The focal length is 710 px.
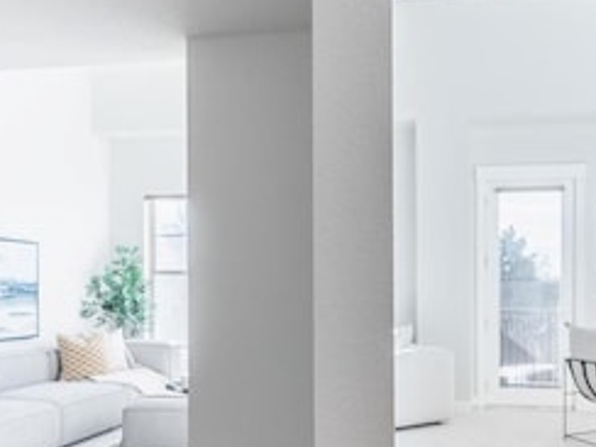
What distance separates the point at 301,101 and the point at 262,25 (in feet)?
1.19

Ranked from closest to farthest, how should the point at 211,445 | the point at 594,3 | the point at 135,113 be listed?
the point at 211,445
the point at 594,3
the point at 135,113

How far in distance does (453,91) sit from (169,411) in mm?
4289

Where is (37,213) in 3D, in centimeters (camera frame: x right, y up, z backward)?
(-258, 5, -763)

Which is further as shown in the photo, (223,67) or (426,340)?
(426,340)

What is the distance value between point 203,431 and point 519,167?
16.7 feet

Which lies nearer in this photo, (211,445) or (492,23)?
(211,445)

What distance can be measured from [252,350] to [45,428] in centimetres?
289

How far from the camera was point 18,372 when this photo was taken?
6.28 metres

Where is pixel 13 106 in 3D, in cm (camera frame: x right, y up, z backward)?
(-269, 107, -744)

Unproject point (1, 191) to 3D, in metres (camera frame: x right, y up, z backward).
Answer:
(-2.72, 0.24, -7.11)

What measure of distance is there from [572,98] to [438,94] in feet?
4.40

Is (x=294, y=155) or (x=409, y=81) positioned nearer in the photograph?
(x=294, y=155)

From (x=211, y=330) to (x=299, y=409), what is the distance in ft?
1.76

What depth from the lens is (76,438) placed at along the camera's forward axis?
584cm

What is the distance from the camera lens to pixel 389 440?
5.62ft

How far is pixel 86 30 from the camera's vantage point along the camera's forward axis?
3602 millimetres

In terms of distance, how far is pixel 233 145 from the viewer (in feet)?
10.9

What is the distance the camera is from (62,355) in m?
6.90

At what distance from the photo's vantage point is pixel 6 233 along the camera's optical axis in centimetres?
710

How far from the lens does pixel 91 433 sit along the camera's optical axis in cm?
606

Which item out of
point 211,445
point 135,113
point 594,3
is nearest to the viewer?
point 211,445

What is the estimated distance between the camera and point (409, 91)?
7540 millimetres
